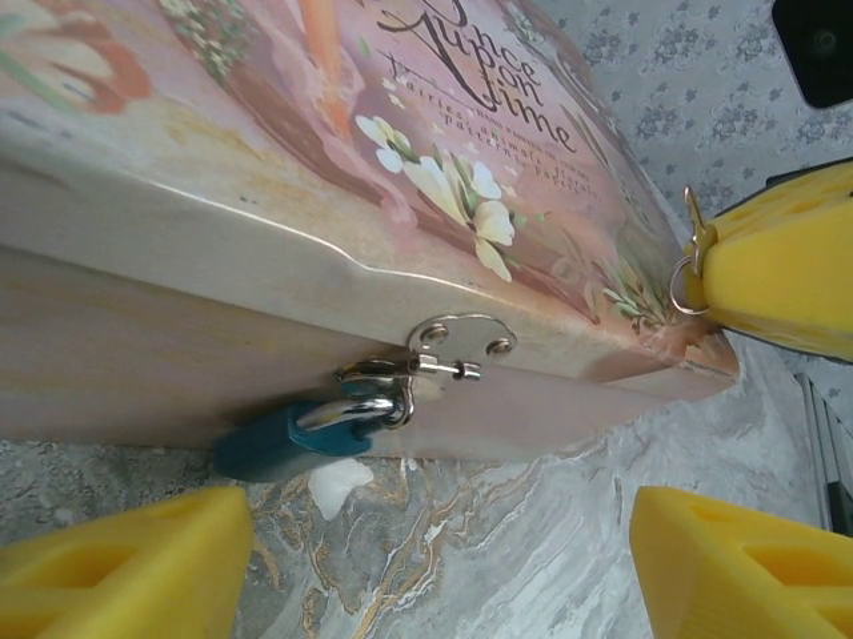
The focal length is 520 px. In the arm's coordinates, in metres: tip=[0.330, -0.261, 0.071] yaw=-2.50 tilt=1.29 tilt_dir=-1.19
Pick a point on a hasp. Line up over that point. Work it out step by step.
Hasp: at (453, 349)
Going straight down, the gripper lands at: (278, 581)
Error right in the picture ≈ -0.008 m (measured in the arm's xy plane; from this camera angle, the point appears right of the landing spot)
Error up in the picture ≈ 0.025 m
Picture right, in the arm's axes = (cos(yaw), sin(yaw)) = (cos(-2.50), sin(-2.50)) = (-0.801, -0.598)
Picture up, in the arm's axes = (-sin(yaw), cos(yaw)) = (0.598, -0.801)
Move = error right × picture right + error up × picture up = -0.008 × (-0.801, -0.598) + 0.025 × (0.598, -0.801) = (0.021, -0.015) m
New position = tip + move = (0.330, -0.261) + (0.021, -0.015) = (0.351, -0.276) m
Length of the move = √(0.021² + (-0.015)²) = 0.026 m
Lined up before moving (within 0.02 m)? 0.026 ≥ 0.02, so no
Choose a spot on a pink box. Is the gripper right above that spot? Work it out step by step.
Pink box: at (333, 160)
Going straight down, the gripper lands at: (278, 581)
Error right in the picture ≈ -0.043 m (measured in the arm's xy plane; from this camera angle, the point appears right of the landing spot)
Error up in the picture ≈ 0.034 m
Picture right, in the arm's axes = (cos(yaw), sin(yaw)) = (cos(-2.50), sin(-2.50)) = (-0.801, -0.598)
Picture up, in the arm's axes = (-sin(yaw), cos(yaw)) = (0.598, -0.801)
Move = error right × picture right + error up × picture up = -0.043 × (-0.801, -0.598) + 0.034 × (0.598, -0.801) = (0.055, -0.002) m
New position = tip + move = (0.330, -0.261) + (0.055, -0.002) = (0.385, -0.263) m
Length of the move = √(0.055² + (-0.002)²) = 0.055 m
Lined up (within 0.02 m)? 0.055 ≥ 0.02, so no
